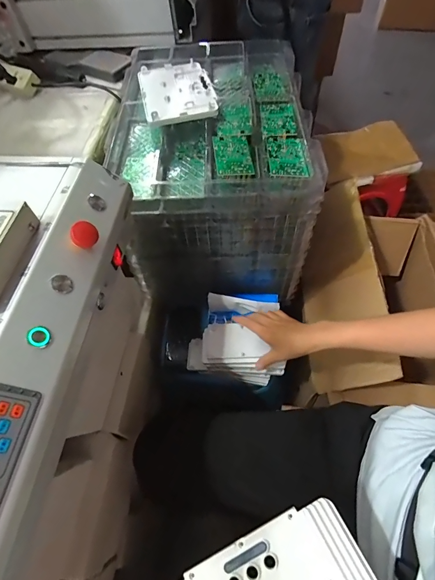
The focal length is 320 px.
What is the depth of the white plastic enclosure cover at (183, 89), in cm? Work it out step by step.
Edges: (141, 98), (213, 86)
Actual size: about 13.7 cm
Size in the image = sqrt((213 - 141)^2 + (98 - 86)^2) = 73 px
Depth = focal length * actual size / size in the image = 320 * 13.7 / 73 = 60.1 cm
